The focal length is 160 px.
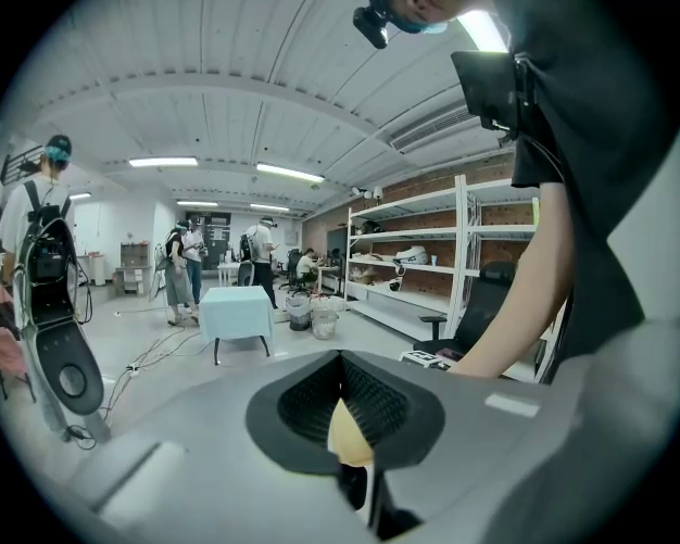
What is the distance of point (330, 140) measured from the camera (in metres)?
2.210

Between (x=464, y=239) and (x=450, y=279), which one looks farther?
(x=450, y=279)

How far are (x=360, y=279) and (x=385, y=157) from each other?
2283mm

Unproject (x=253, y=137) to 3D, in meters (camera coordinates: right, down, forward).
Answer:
(-1.374, -2.157, 1.996)

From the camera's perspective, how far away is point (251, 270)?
7.406 feet

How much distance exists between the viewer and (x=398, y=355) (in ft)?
5.680

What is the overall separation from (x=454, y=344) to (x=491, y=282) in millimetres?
585

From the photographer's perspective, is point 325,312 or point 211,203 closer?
point 325,312

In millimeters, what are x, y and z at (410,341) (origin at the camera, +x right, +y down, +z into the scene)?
(954, 949, 2050)

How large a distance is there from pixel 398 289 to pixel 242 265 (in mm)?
2391

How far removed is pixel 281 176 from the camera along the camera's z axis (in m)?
3.469

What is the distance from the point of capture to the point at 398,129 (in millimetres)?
1816

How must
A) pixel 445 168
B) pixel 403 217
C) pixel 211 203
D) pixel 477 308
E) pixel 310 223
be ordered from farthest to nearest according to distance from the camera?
pixel 310 223
pixel 211 203
pixel 403 217
pixel 445 168
pixel 477 308

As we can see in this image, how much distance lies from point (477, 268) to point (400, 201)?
139.0cm

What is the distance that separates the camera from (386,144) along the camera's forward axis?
1953mm

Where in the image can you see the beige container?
(349, 434)

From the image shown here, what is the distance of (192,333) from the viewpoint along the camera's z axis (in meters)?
1.729

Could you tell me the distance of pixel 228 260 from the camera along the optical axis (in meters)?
3.965
